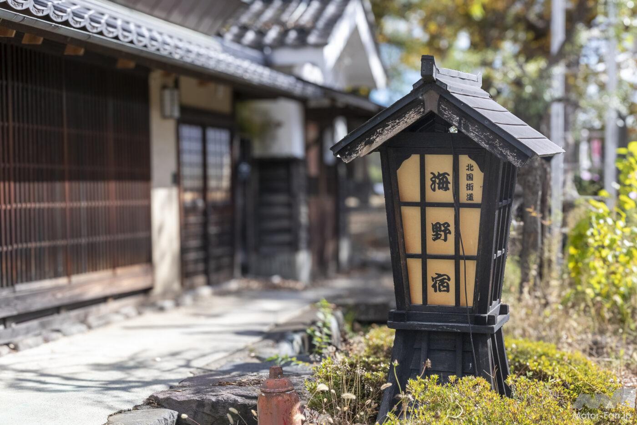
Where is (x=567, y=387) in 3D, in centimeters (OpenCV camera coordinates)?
(189, 133, 540)

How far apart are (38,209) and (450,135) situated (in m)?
4.66

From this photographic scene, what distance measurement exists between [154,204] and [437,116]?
5.65m

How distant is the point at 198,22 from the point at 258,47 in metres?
1.86

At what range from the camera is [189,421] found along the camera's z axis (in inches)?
205

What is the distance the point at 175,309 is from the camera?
9.72 meters

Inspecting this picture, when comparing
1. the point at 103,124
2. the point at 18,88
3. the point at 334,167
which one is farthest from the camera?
the point at 334,167

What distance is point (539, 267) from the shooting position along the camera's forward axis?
8.23 metres

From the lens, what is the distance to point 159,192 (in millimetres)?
9914

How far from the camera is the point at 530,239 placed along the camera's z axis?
8.07 m

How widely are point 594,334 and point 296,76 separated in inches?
264

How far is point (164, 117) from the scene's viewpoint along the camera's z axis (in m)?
10.0

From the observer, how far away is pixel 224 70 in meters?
8.62

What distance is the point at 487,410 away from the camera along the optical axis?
4.52 meters

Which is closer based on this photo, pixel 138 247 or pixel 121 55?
pixel 121 55

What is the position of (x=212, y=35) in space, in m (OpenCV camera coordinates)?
(-1.73, -2.87, 11.52)

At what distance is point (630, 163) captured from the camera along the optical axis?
7648 millimetres

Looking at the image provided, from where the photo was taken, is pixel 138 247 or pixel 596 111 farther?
pixel 596 111

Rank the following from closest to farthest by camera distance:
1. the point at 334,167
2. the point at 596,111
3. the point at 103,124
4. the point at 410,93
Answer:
1. the point at 410,93
2. the point at 103,124
3. the point at 596,111
4. the point at 334,167

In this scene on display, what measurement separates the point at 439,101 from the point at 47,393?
3.73 m

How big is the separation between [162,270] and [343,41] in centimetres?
657

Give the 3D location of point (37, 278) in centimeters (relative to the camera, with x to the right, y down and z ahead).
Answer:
(-297, 70, 750)

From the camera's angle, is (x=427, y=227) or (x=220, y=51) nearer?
(x=427, y=227)
